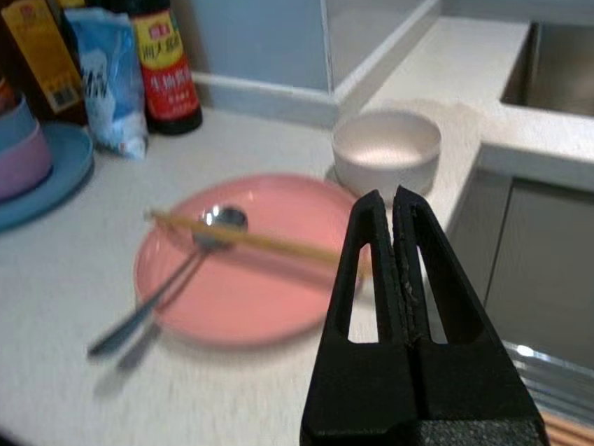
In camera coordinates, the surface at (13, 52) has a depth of 573 mm.
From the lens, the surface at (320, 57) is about 554 mm away.
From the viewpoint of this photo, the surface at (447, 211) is 443 mm away.
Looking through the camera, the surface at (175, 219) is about 429 mm away.
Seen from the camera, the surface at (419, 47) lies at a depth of 772 mm.
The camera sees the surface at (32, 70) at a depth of 590 mm.
